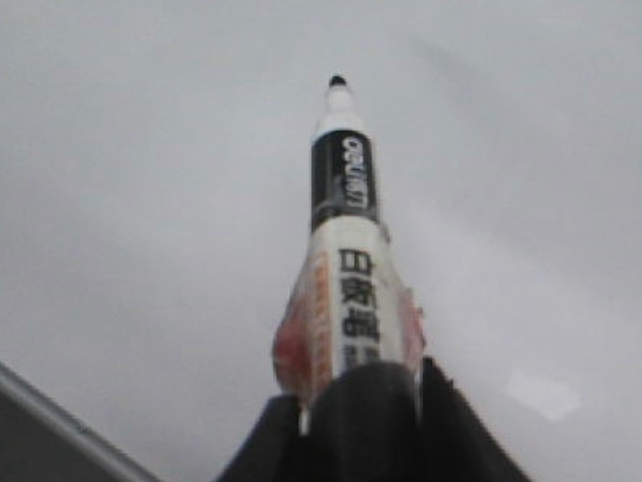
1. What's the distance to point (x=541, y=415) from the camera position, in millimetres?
Around 275 mm.
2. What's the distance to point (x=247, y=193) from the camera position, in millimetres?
Around 315 mm.
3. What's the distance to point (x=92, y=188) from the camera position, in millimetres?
Around 362 mm.
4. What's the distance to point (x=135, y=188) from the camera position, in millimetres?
Around 347 mm.
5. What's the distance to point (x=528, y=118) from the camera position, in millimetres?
Around 257 mm.
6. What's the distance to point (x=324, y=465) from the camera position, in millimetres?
Around 92 mm.
